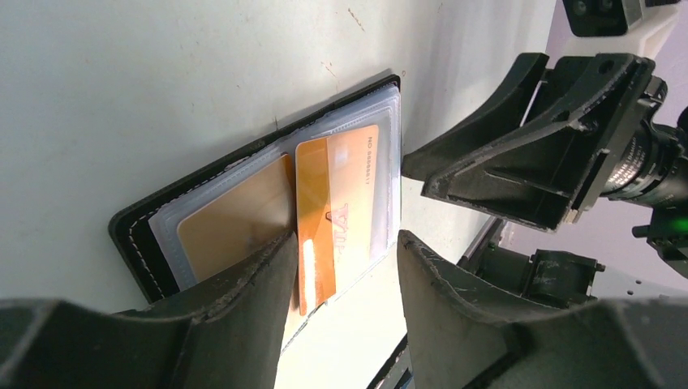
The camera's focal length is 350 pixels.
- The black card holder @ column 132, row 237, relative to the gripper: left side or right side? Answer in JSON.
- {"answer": "left"}
